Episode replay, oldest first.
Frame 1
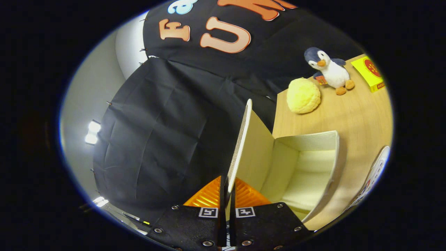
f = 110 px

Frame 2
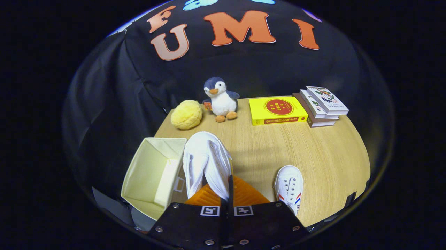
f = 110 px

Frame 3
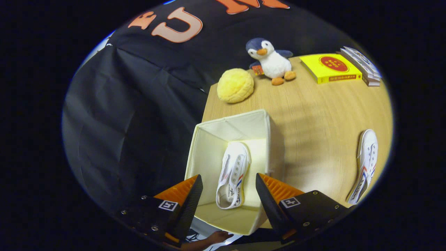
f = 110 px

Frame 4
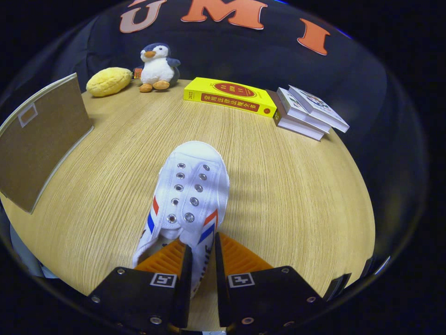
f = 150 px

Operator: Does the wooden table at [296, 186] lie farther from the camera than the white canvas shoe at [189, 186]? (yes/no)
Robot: yes
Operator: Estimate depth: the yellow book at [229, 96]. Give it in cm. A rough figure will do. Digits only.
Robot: 37
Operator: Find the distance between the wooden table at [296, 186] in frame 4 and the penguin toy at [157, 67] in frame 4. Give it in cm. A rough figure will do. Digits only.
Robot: 53
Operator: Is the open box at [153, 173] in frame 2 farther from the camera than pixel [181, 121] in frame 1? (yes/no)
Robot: no
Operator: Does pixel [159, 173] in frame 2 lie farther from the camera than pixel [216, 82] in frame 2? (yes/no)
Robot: no
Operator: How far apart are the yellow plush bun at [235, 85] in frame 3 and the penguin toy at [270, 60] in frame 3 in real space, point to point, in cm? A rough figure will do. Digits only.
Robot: 17
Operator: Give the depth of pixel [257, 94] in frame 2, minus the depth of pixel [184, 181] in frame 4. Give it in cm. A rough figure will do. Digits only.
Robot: 55
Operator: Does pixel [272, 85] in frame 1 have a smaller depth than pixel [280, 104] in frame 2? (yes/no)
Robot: no
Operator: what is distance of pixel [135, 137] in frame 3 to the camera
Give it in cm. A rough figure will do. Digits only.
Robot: 63
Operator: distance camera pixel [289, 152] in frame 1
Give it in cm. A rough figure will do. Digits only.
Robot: 33
